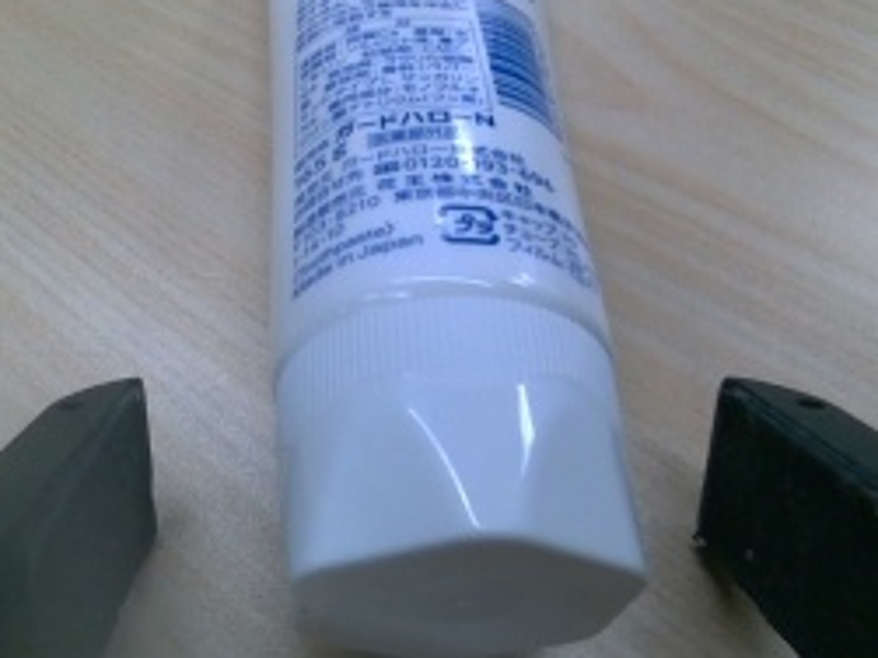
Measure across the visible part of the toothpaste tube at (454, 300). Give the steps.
Actual span ≈ 3.5 cm
Edges: (275, 323), (594, 283)
Apparent span = √((594 − 275)² + (323 − 283)²) = 321 px
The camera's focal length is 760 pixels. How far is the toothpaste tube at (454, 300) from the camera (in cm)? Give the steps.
Distance from the camera = focal length × actual span ÷ apparent span = 760 × 3.5 ÷ 321 = 8.3 cm
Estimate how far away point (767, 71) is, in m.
0.149
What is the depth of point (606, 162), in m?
0.138
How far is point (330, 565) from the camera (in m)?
0.067
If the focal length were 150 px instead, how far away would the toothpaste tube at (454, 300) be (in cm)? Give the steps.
Distance from the camera = focal length × actual span ÷ apparent span = 150 × 3.5 ÷ 321 = 1.6 cm
